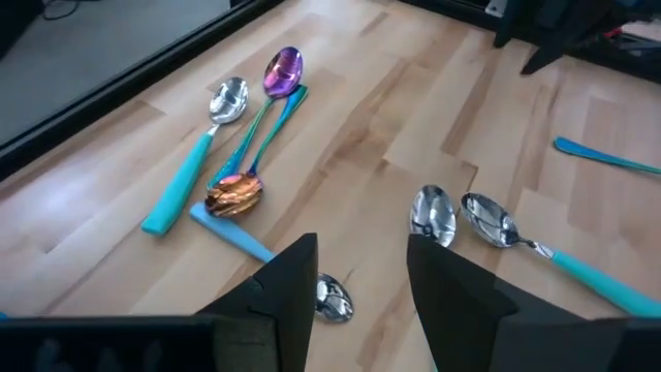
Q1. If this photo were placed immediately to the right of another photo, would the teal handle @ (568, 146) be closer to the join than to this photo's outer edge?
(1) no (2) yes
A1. 1

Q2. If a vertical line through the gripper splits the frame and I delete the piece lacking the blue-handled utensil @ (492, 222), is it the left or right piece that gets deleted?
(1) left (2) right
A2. 1

